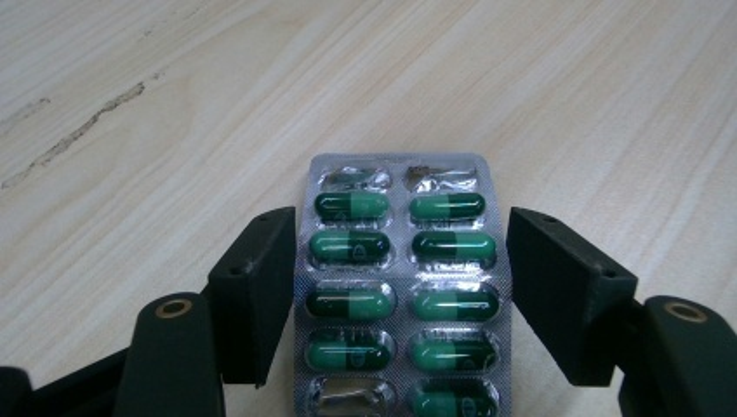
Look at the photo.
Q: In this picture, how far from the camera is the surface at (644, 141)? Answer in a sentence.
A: Looking through the camera, the surface at (644, 141) is about 13.4 cm away.
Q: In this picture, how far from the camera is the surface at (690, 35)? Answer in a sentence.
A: Looking through the camera, the surface at (690, 35) is about 15.1 cm away.
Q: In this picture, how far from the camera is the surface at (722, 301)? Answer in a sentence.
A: Looking through the camera, the surface at (722, 301) is about 11.2 cm away.
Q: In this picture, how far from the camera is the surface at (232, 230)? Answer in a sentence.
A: Looking through the camera, the surface at (232, 230) is about 12.7 cm away.
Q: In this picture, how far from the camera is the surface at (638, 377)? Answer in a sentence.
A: Looking through the camera, the surface at (638, 377) is about 6.1 cm away.
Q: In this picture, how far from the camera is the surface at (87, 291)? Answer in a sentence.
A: Looking through the camera, the surface at (87, 291) is about 12.1 cm away.
